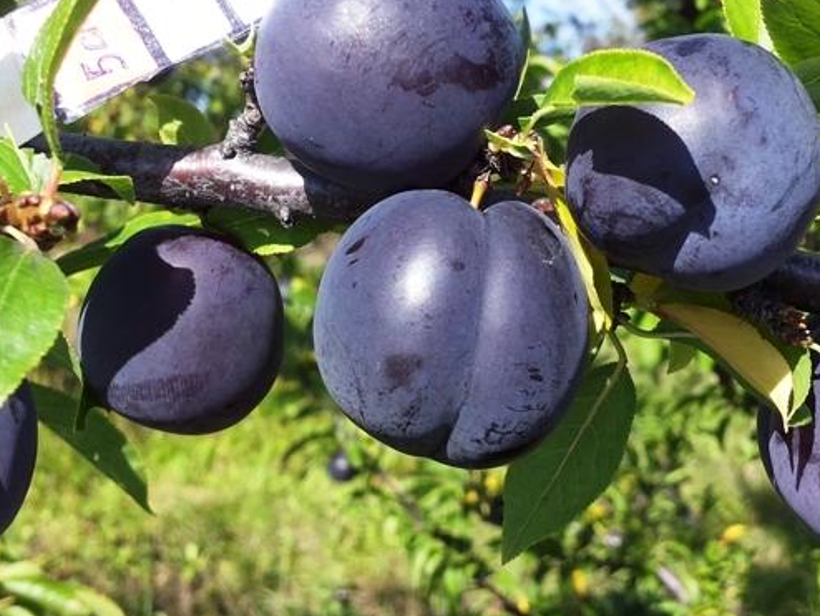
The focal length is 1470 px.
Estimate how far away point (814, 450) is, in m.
0.214
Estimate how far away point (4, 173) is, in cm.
18.6
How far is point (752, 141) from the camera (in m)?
0.183
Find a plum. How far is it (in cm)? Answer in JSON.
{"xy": [452, 326], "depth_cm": 18.5}
